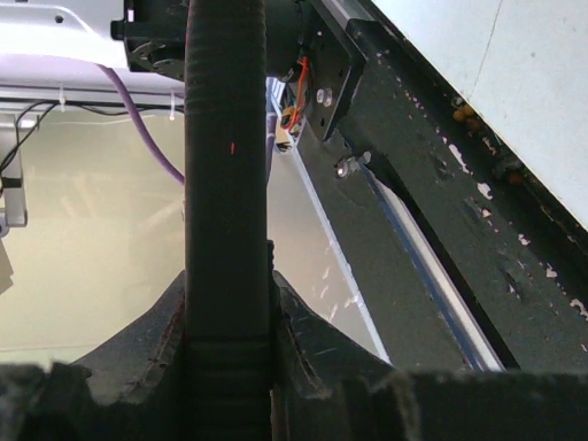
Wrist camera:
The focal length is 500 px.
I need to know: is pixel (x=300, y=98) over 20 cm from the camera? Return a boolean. True
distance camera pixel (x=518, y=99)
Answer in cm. About 22.2 cm.
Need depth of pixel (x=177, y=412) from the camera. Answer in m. It's 0.096 m away.
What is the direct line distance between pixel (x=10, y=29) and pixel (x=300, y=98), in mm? That's roughly 217 mm.
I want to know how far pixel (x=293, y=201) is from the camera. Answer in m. It's 0.439 m away.
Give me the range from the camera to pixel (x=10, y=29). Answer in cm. Somewhere near 30.7 cm.
